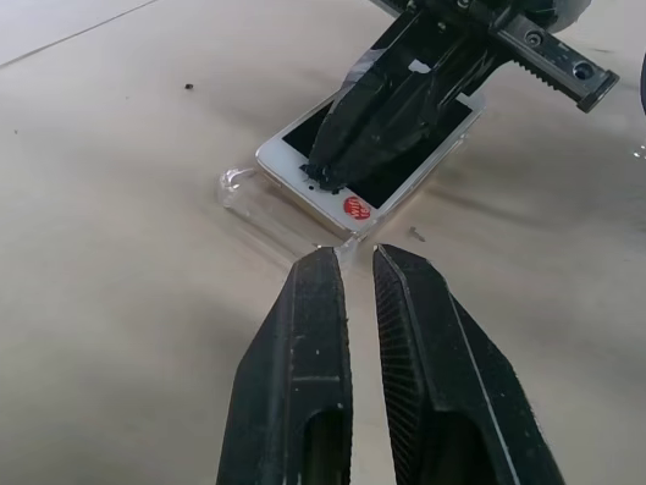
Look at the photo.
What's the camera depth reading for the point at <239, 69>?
roughly 23.8 centimeters
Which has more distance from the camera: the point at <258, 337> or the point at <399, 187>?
the point at <399, 187>
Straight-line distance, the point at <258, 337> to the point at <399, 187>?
roughly 13.2 centimeters
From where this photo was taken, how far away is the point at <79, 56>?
roughly 22.4 centimeters
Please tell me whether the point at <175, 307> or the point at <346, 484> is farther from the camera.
the point at <175, 307>
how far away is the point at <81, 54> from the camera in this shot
roughly 22.6 centimeters
